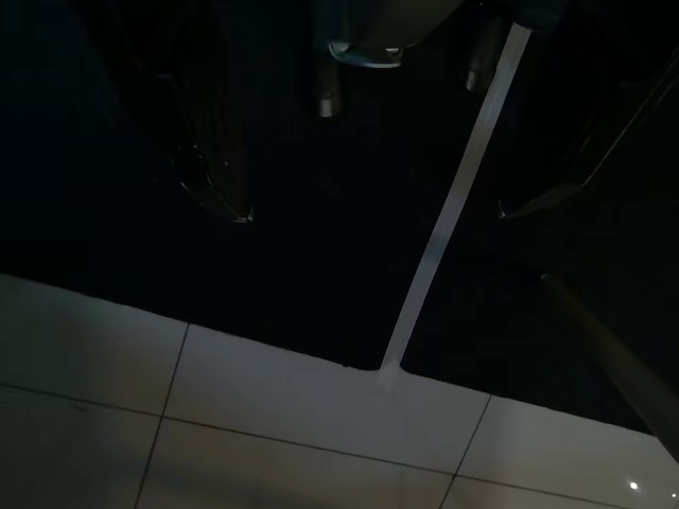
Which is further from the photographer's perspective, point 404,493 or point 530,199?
point 404,493

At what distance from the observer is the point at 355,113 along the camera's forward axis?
0.548 metres

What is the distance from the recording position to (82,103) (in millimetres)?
502

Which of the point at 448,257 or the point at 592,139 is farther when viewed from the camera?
the point at 448,257

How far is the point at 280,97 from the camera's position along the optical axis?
529 mm

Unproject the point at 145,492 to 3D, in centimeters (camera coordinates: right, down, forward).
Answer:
(-30.3, 35.2, 64.7)

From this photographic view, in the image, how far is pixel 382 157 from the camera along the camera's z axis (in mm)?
567

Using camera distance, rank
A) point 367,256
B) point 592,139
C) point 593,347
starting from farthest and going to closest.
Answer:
point 367,256, point 593,347, point 592,139

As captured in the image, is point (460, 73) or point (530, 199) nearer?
point (530, 199)

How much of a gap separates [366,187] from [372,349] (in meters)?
0.242

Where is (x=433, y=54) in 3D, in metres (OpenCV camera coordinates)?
(0.119, -0.272, 0.545)

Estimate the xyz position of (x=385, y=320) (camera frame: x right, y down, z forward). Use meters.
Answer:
(0.065, 0.084, 0.629)

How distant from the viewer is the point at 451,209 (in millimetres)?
599

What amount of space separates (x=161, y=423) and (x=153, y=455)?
57 mm

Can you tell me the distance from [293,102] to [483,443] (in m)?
0.623

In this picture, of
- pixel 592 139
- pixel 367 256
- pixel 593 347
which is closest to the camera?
pixel 592 139

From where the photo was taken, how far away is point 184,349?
1.957ft

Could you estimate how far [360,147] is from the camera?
55.9cm

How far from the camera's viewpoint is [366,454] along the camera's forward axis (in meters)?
0.687

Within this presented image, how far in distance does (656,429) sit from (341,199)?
41.3cm

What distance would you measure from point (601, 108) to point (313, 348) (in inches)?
22.90

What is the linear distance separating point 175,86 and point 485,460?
0.807m

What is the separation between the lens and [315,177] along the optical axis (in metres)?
0.560
